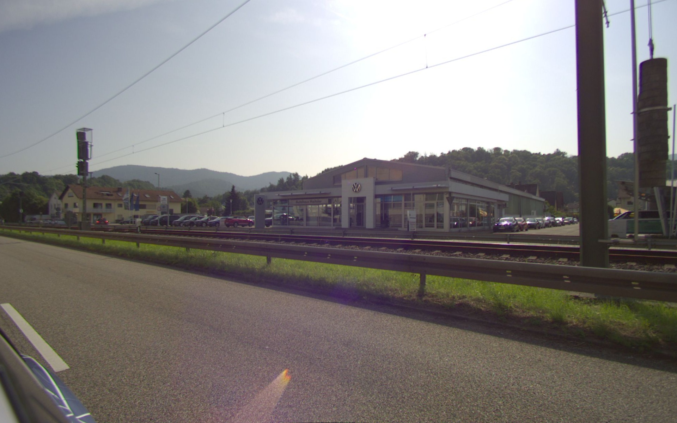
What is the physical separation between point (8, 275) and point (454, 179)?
2871 cm

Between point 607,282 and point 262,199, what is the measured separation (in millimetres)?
37682

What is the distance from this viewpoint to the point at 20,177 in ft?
174

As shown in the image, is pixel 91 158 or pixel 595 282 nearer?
pixel 595 282

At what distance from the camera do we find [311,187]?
37832 millimetres

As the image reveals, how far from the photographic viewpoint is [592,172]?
20.4 ft

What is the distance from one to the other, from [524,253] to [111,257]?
44.2 ft

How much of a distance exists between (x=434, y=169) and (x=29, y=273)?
26.5 meters

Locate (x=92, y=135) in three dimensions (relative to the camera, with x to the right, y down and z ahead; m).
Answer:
(-17.15, -5.16, 25.03)

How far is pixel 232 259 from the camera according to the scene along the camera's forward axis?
963cm

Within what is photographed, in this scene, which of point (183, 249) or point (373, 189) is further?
point (373, 189)

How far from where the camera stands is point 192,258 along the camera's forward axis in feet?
33.2

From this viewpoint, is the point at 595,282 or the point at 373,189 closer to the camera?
the point at 595,282

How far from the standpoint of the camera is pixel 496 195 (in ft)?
130

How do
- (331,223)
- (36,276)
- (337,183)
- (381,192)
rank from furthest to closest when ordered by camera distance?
(337,183), (331,223), (381,192), (36,276)

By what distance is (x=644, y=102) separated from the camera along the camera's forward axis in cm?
549

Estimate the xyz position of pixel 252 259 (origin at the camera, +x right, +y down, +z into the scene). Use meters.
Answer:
(-2.13, 1.27, 9.30)

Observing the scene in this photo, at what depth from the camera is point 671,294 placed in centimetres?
368

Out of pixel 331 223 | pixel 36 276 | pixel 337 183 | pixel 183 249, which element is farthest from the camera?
pixel 337 183

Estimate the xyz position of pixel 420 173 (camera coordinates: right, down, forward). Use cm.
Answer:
(751, -305, 3019)

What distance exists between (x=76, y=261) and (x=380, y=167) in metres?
25.2

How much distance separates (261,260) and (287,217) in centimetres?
3094

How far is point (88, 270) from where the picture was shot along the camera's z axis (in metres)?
9.75
